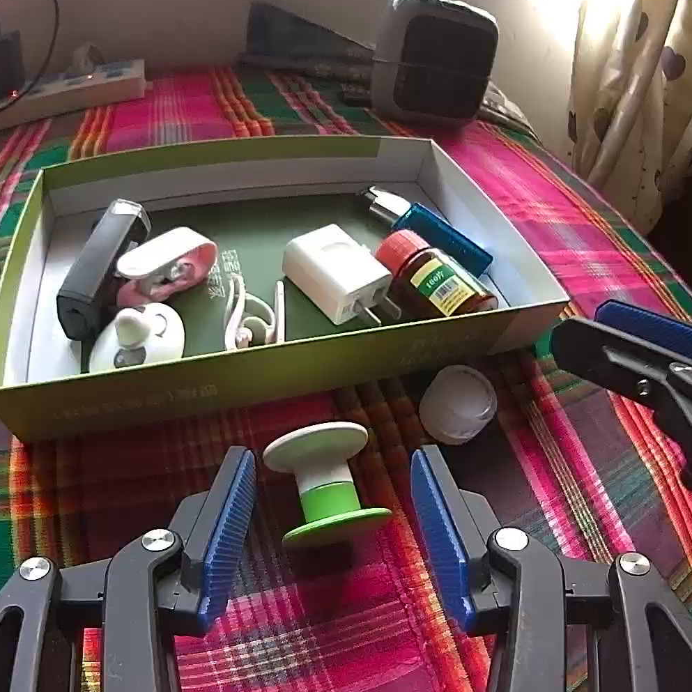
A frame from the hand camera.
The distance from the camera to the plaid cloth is 10.5 centimetres.
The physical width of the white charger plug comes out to 4.5 centimetres.
